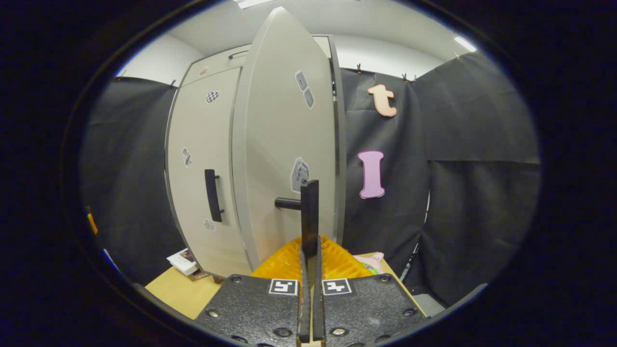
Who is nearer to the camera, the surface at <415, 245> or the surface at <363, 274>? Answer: The surface at <363, 274>.
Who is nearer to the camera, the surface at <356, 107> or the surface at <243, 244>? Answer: The surface at <243, 244>.
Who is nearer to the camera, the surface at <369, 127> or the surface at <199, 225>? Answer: The surface at <199, 225>.
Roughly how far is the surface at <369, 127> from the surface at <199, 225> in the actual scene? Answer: 101.0 cm.
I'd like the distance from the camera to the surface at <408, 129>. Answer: 85.7 cm.
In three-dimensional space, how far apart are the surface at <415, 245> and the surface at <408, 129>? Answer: 102.3 cm.
